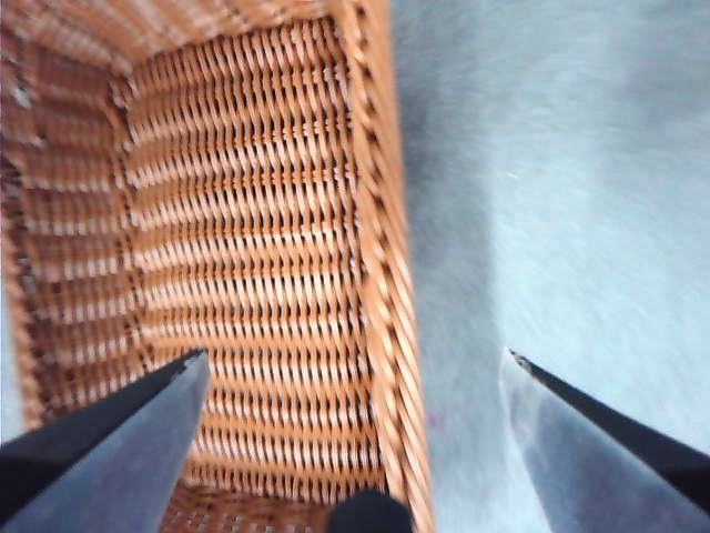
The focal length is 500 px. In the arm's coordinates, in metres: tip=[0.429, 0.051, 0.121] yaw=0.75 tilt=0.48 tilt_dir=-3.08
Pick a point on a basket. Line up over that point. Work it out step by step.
Basket: pixel (203, 166)
Going straight down, the gripper lands at: (402, 335)
Offset right in the image: about -0.115 m
Offset up in the image: about 0.065 m
Image right, in the arm's axes = (cos(yaw), sin(yaw)) = (cos(0.75), sin(0.75)) = (0.732, 0.682)
Image up, in the arm's axes = (-sin(yaw), cos(yaw)) = (-0.682, 0.732)
Move = offset right * image right + offset up * image up = -0.115 * (0.732, 0.682) + 0.065 * (-0.682, 0.732) = (-0.129, -0.031) m
Goal = tip + move = (0.429, 0.051) + (-0.129, -0.031) = (0.300, 0.020) m
Length of the move = sqrt((-0.129)^2 + (-0.031)^2) = 0.133 m
Already lined up (within 0.02 m)? 0.133 >= 0.02, so no
